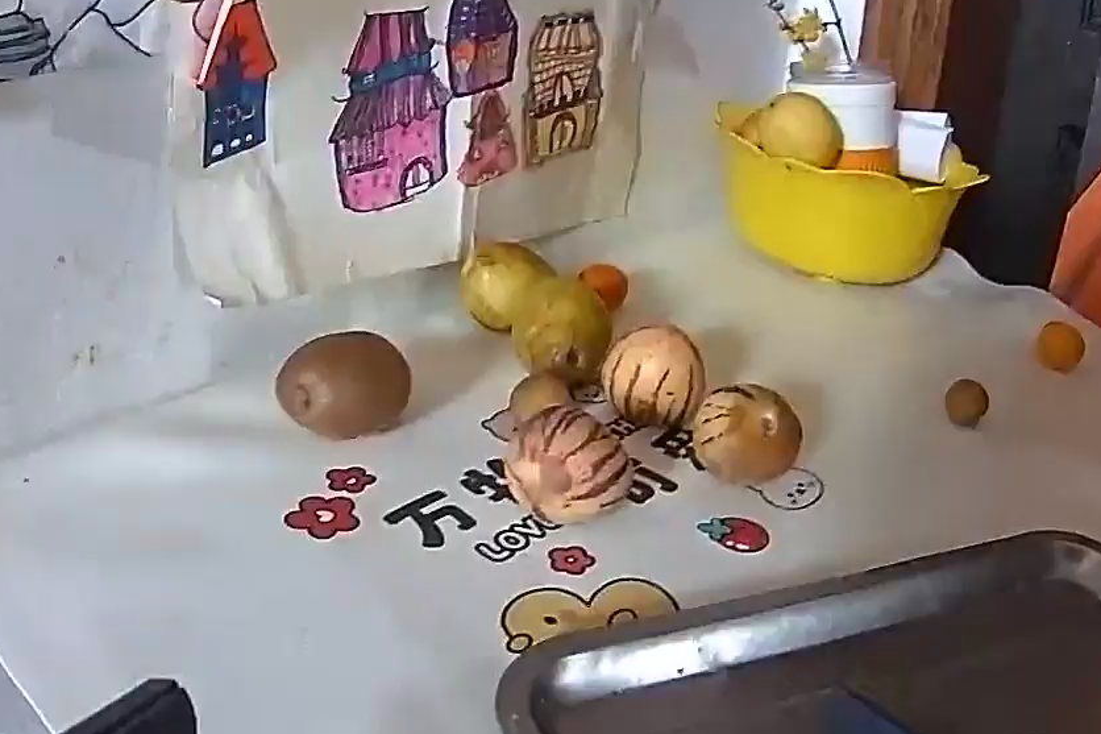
Suppose the pale yellow fruit near [794, 124] was accidentally set down in the brown kiwi near [340, 386]'s spot. To return it, should it go right or left in this view? Answer: right
A tool is carried from the brown kiwi near [340, 386] straight over to the pale yellow fruit near [794, 124]. Does it head left or right in the picture? Answer: right
To centre the yellow bowl near [844, 225] in the next shot, should the wrist yaw left or right? Answer: right
